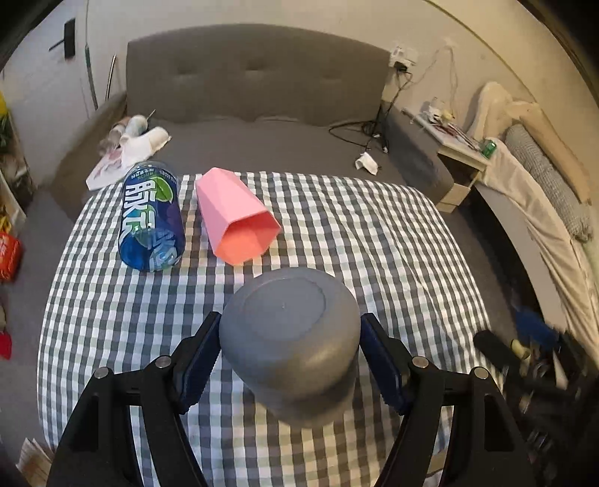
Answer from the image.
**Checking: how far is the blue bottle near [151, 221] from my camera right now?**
The distance from the camera to the blue bottle near [151, 221] comes out to 16.4 cm.

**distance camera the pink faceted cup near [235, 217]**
The picture puts the pink faceted cup near [235, 217] at a depth of 18.5 cm.

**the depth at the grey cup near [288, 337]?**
The camera is separated from the grey cup near [288, 337] by 8.5 cm.

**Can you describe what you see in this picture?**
A black gripper is at a grey, rounded object over a table with a checkered cloth, where a blue container and a pink cup lie, with a grey sofa behind and a small side table to the right.

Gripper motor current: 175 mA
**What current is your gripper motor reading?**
175 mA

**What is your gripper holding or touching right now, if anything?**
My gripper has a grey, rounded cup-like object between its fingers.

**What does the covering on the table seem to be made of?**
Woven fabric

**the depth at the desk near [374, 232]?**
Measured from the camera, the desk near [374, 232] is 28.3 cm away.

